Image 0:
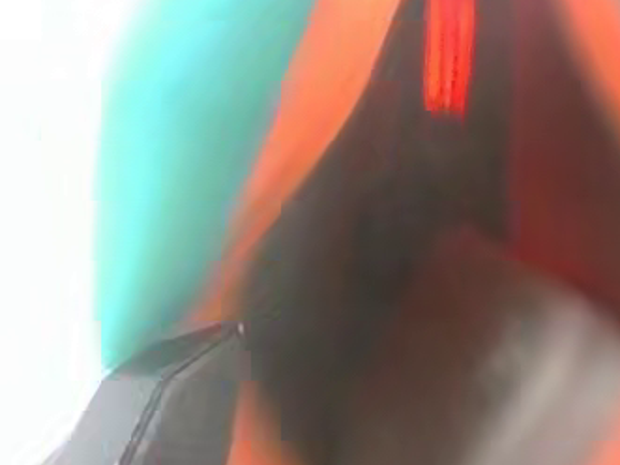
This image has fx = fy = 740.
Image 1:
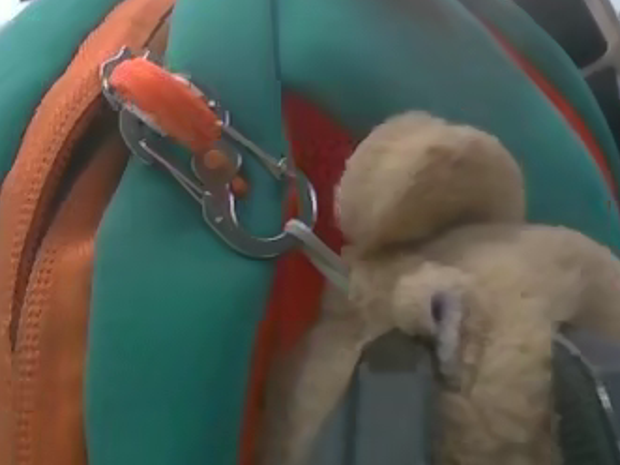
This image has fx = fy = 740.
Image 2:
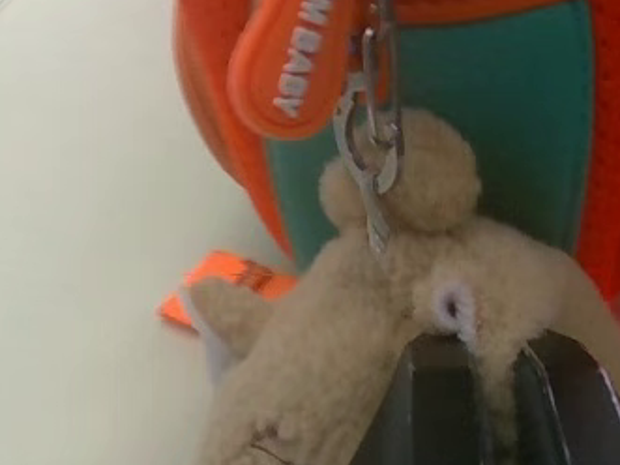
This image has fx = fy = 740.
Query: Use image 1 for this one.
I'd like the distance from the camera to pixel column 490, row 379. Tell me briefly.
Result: 83 millimeters or so.
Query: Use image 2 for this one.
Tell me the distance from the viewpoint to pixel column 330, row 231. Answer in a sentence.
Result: It's roughly 118 millimeters from the lens.
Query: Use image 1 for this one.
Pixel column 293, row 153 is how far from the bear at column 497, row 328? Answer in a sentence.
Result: I'd say 45 millimeters.
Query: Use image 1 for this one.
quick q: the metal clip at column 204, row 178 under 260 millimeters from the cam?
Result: yes
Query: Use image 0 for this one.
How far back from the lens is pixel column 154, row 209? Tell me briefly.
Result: Looks like 92 millimeters.
